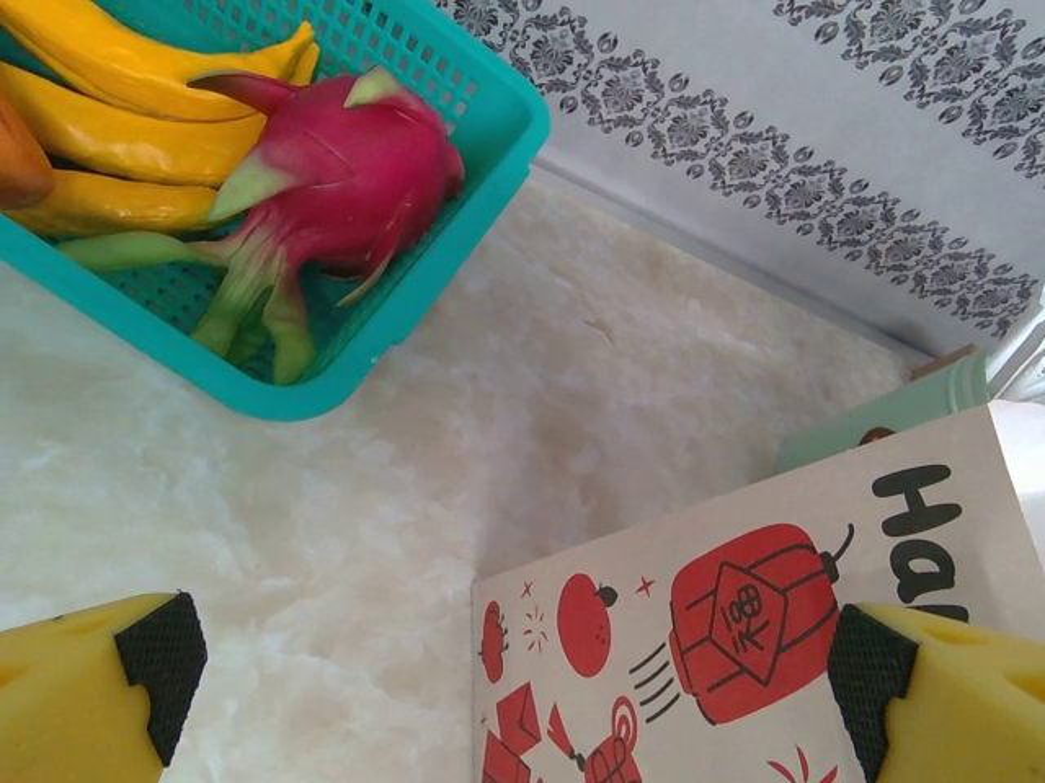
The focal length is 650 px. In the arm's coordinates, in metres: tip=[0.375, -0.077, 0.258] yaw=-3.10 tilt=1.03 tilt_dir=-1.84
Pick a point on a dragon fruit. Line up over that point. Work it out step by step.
Dragon fruit: at (350, 175)
Spot straight below the gripper: (269, 702)
Offset right in the image ≈ -0.018 m (measured in the arm's xy plane; from this camera angle, the point appears right of the landing spot)
Offset up in the image ≈ 0.224 m
Image right, in the arm's axes = (cos(yaw), sin(yaw)) = (cos(-3.10), sin(-3.10)) = (-0.999, -0.042)
Image up, in the arm's axes = (-sin(yaw), cos(yaw)) = (0.042, -0.999)
Move = offset right × image right + offset up × image up = -0.018 × (-0.999, -0.042) + 0.224 × (0.042, -0.999) = (0.027, -0.223) m
New position = tip + move = (0.375, -0.077) + (0.027, -0.223) = (0.402, -0.300) m
Distance to move = √(0.027² + (-0.223)²) = 0.225 m
Lined up to begin with (within 0.02 m)? 0.225 ≥ 0.02, so no
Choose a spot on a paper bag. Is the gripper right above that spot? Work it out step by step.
Paper bag: at (655, 653)
Spot straight below the gripper: (269, 702)
Offset right in the image ≈ 0.094 m
Offset up in the image ≈ 0.011 m
Image right, in the arm's axes = (cos(yaw), sin(yaw)) = (cos(-3.10), sin(-3.10)) = (-0.999, -0.042)
Image up, in the arm's axes = (-sin(yaw), cos(yaw)) = (0.042, -0.999)
Move = offset right × image right + offset up × image up = 0.094 × (-0.999, -0.042) + 0.011 × (0.042, -0.999) = (-0.093, -0.015) m
New position = tip + move = (0.375, -0.077) + (-0.093, -0.015) = (0.282, -0.092) m
Distance to move = √((-0.093)² + (-0.015)²) = 0.094 m
Lined up (within 0.02 m)? 0.094 ≥ 0.02, so no
